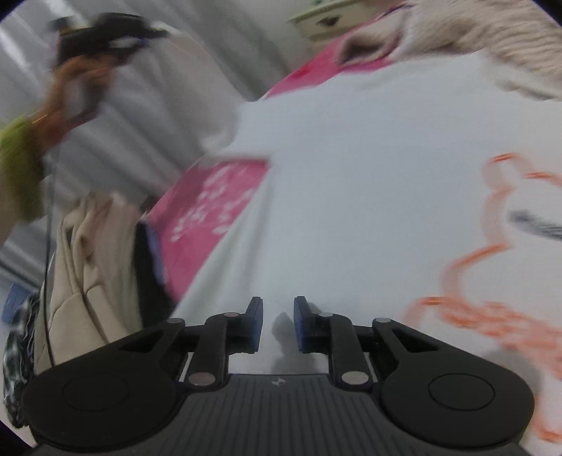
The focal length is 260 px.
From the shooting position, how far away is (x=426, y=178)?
0.180 metres

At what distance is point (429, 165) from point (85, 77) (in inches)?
15.35

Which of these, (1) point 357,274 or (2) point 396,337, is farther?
(1) point 357,274

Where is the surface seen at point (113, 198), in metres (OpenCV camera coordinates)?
(-0.247, -0.062, 0.331)

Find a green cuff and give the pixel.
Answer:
(18, 165)

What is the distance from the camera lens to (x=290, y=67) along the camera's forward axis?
4.056ft

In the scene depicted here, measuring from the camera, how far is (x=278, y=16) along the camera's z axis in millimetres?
1003

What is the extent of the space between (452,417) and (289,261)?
17.9cm

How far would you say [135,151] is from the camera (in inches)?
41.97

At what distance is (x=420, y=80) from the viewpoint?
250 mm

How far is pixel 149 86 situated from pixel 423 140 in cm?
118.0

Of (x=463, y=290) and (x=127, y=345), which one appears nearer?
(x=127, y=345)

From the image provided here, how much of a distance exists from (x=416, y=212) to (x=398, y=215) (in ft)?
0.047

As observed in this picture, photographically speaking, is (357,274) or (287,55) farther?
(287,55)

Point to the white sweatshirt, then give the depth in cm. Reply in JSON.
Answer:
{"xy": [351, 210], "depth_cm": 20.5}

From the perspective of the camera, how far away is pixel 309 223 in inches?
8.75

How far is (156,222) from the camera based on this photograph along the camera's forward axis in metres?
0.412

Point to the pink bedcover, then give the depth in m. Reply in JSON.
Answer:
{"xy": [211, 210], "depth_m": 0.332}

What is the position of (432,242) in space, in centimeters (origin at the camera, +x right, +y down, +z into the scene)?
(10.2, 0.2, 15.4)

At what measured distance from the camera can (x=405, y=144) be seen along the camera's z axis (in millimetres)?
209
